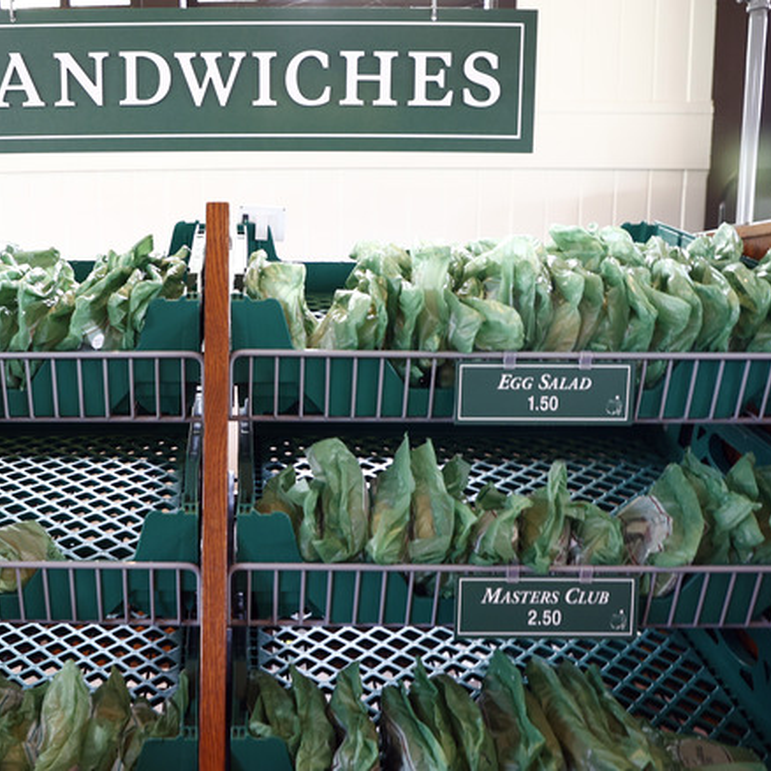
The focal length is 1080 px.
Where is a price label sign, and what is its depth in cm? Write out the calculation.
Pixel: (546, 608)
Opposite edges: (458, 608), (634, 608)
Size in pixels = 634 - 458 = 176 px
Actual size ~ 17.9 cm
Depth = focal length * actual size / size in pixels = 1080 * 17.9 / 176 = 109.8 cm
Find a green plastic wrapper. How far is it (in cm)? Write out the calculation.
Pixel: (391, 509)
Opposite edges: (382, 564), (402, 437)
Size in pixels = sqrt((402 - 382)**2 + (564 - 437)**2) = 129 px
Actual size ~ 12.9 cm
Depth = focal length * actual size / size in pixels = 1080 * 12.9 / 129 = 108.0 cm
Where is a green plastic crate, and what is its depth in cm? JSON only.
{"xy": [525, 472], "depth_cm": 136.8}
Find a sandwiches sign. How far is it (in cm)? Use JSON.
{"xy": [222, 83], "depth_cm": 120.4}
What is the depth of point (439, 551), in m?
1.092
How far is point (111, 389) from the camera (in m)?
1.104
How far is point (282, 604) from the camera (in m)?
1.117
